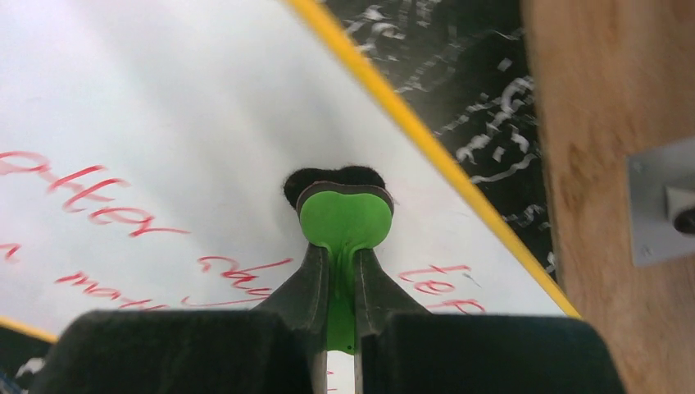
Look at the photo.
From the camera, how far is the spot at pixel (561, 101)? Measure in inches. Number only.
10.7
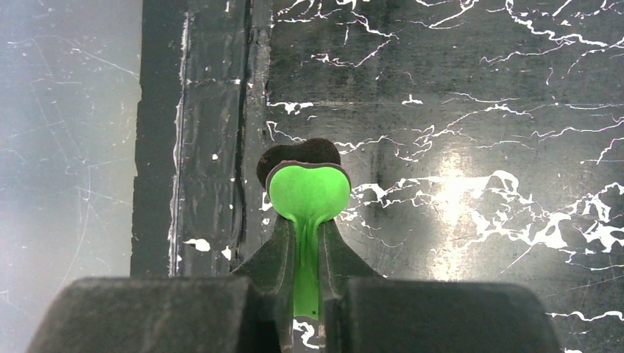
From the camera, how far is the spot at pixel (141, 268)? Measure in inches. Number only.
13.4
